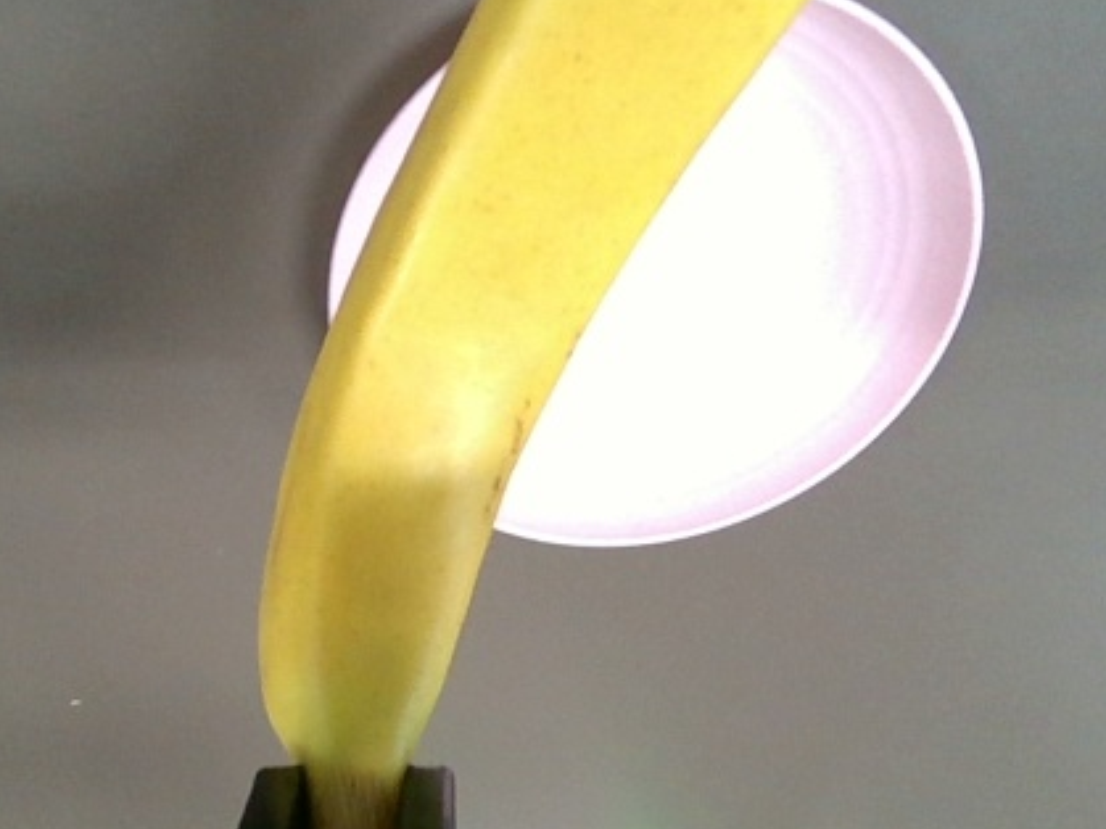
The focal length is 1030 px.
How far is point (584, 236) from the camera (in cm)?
11.7
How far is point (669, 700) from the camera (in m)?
0.47
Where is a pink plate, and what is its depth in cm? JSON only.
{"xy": [758, 344], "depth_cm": 34.2}
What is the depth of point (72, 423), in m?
0.36
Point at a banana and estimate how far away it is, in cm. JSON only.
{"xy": [547, 320], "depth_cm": 12.1}
